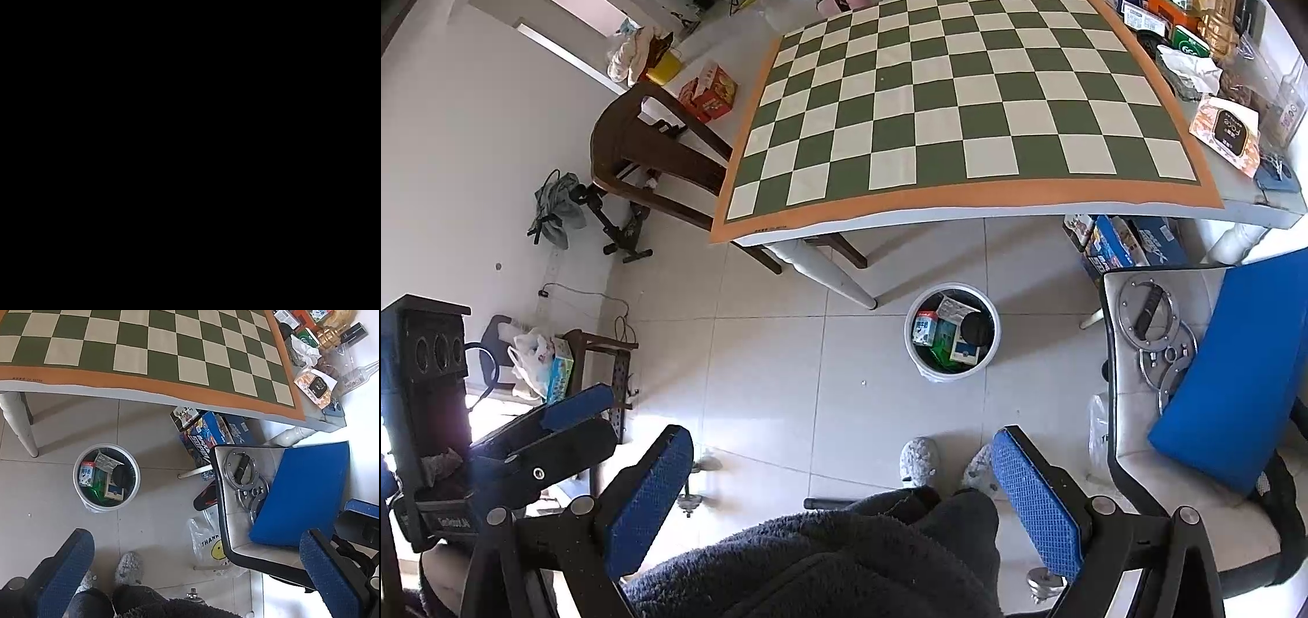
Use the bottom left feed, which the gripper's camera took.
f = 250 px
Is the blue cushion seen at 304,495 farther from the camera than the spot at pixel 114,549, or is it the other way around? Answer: spot at pixel 114,549
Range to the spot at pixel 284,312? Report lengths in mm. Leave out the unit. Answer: 796
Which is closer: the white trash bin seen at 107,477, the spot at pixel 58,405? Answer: white trash bin seen at 107,477
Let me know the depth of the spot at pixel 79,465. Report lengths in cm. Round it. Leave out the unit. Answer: 86
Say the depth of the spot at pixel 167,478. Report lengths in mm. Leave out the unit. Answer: 1286
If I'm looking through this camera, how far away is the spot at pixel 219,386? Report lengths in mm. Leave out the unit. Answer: 596
